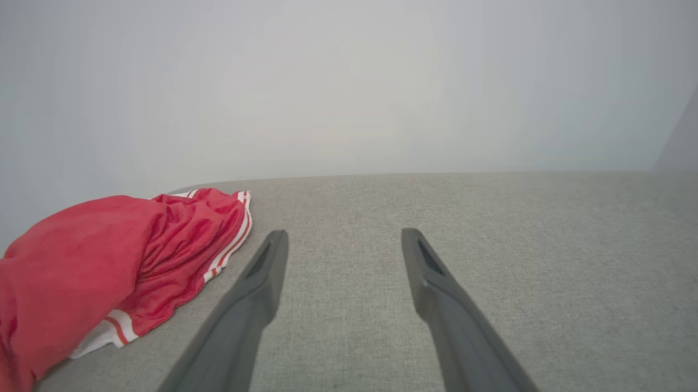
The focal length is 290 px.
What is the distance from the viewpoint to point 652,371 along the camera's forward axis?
175mm

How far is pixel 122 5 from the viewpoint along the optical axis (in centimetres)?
42.3

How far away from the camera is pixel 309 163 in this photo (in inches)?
23.36

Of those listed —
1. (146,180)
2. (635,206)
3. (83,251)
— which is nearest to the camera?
(83,251)

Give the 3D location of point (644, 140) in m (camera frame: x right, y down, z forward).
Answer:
(0.621, -0.117, 0.571)

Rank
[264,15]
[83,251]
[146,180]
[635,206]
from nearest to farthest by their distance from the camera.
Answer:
[83,251] → [635,206] → [264,15] → [146,180]

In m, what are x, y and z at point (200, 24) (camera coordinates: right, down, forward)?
(-0.240, -0.278, 0.446)

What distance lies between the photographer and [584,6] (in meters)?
0.440

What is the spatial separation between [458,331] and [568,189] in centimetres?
37.9

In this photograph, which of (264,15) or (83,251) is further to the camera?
(264,15)

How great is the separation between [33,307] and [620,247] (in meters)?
0.471

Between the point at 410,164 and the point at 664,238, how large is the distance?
392 millimetres

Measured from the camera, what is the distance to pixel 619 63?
49.1 centimetres

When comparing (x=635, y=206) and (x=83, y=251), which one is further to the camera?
(x=635, y=206)

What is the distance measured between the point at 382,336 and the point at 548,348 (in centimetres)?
11.4

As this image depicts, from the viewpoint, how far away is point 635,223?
28.7cm

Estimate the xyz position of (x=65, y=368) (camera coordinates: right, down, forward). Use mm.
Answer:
(-215, 132, 205)

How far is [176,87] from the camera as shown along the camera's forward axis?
509 mm

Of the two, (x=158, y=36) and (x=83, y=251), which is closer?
(x=83, y=251)

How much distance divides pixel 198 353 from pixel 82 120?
694 millimetres

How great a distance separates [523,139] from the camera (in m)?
0.569

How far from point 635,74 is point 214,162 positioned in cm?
83.4

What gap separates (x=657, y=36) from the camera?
46.6 cm
